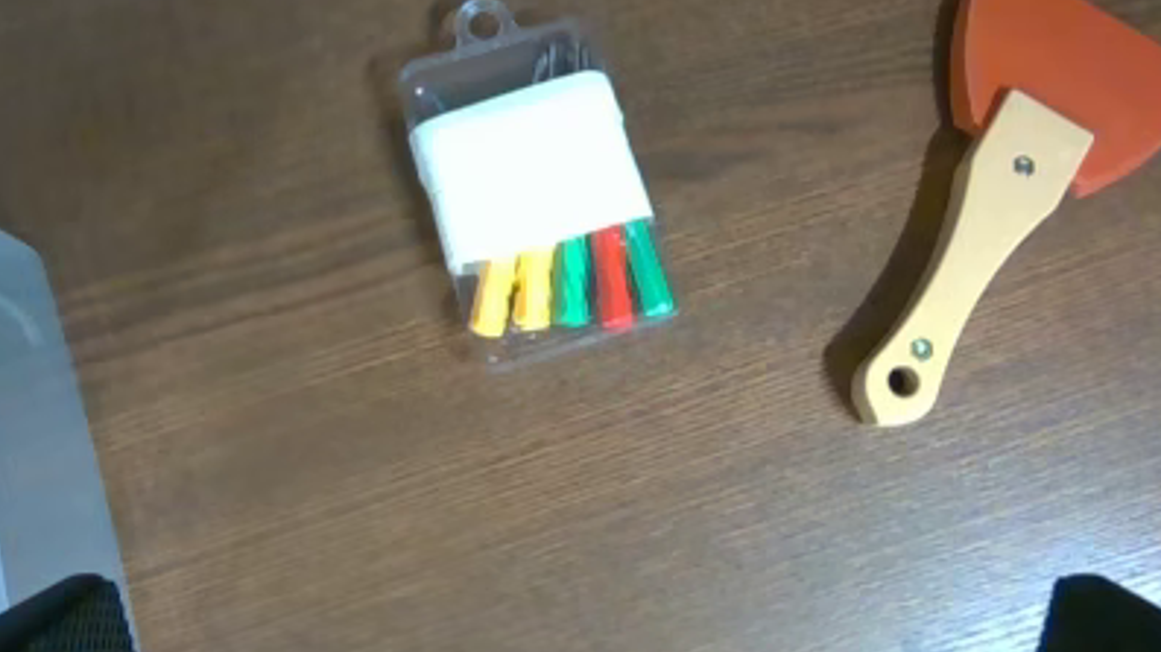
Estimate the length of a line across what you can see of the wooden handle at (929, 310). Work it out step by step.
Physical size ≈ 13.0 cm
Edges: (862, 419), (1054, 112)
Size in the image = sqrt((1054 - 862)^2 + (419 - 112)^2) = 362 px
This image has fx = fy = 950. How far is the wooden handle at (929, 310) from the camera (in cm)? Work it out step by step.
Distance from the camera = focal length * physical size / size in the image = 950 * 13.0 / 362 = 34.1 cm
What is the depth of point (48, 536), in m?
0.269
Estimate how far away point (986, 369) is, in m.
0.334
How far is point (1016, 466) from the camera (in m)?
0.328
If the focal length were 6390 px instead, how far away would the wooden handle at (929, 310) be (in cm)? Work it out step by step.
Distance from the camera = focal length * physical size / size in the image = 6390 * 13.0 / 362 = 229.5 cm
